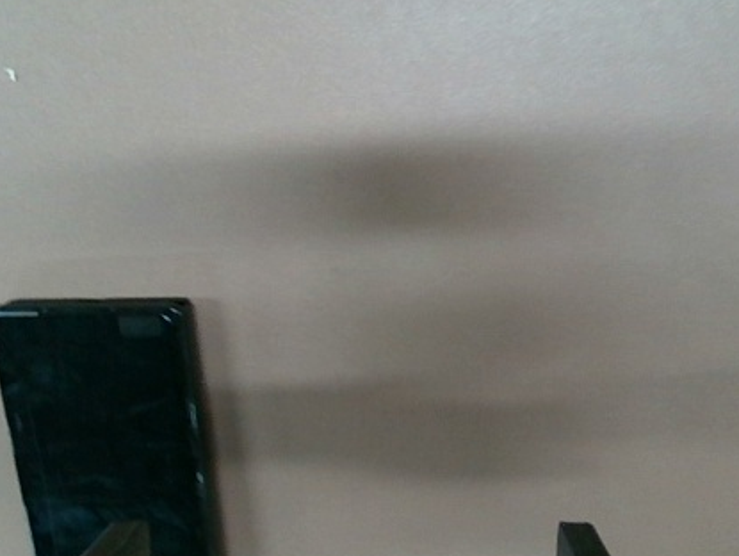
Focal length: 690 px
* **farther from viewpoint the point at x=511, y=49 vs the longer slim black slab seen at x=107, y=474:** longer slim black slab seen at x=107, y=474
* **distance between the point at x=511, y=49 and the longer slim black slab seen at x=107, y=474 (centimeters):** 20
* **estimated depth of the point at x=504, y=403 (centimeters):** 24
* **depth at the point at x=606, y=73 (centimeters):** 20
